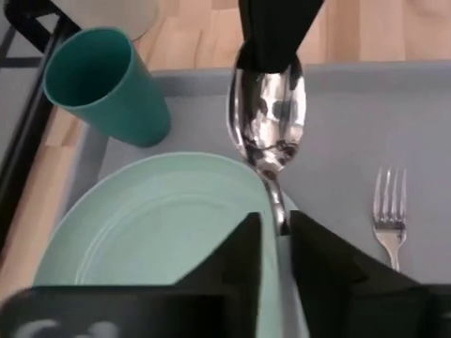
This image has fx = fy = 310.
Operator: What horizontal-and-vertical displacement aligns the gripper with the spoon at <268, 117>?
Robot: Left 2 millimetres / up 37 millimetres.
Operator: how far do the fingers have to go forward to get to the spoon at <268, 117>
Robot: Around 9 millimetres.
